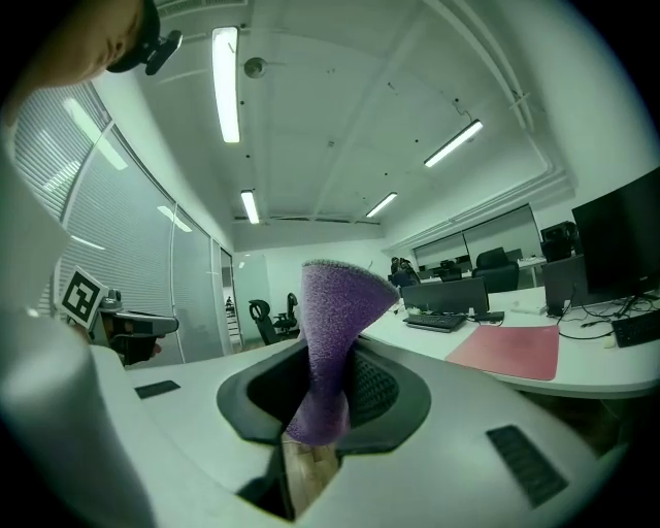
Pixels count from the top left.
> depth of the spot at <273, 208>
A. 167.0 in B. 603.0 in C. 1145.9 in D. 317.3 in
A.
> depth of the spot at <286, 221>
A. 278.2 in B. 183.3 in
B.
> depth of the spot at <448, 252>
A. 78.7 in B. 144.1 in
B.
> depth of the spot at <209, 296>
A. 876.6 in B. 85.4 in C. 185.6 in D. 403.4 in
B.
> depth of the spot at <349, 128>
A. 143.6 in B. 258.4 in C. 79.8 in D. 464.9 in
C.
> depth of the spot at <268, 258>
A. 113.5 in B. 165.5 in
B.
